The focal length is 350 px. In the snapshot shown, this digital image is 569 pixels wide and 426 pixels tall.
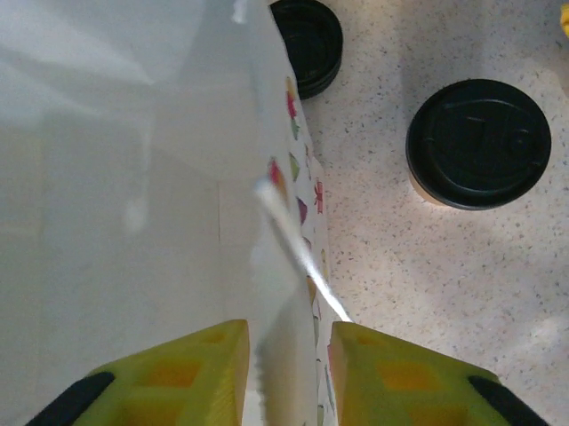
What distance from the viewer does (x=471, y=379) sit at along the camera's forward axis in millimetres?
62

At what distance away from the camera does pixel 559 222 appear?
29.4cm

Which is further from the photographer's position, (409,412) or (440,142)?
(440,142)

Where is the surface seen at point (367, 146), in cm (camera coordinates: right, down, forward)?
(8.0, -6.4, 33.5)

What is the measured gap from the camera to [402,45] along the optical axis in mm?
338

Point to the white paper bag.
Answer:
[116,177]

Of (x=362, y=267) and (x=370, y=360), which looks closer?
(x=370, y=360)

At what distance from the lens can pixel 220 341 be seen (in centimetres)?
7.8

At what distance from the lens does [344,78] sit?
34.7 cm

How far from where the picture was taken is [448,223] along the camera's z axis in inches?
12.32

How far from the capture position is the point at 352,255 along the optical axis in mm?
327

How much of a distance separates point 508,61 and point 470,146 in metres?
0.16

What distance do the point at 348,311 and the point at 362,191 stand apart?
0.11 metres

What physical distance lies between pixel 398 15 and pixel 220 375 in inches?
14.98

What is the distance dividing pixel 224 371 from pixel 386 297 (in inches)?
10.87

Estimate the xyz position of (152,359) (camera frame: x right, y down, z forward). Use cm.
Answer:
(-2.7, 3.0, 7.0)

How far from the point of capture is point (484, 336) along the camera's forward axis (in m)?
0.30
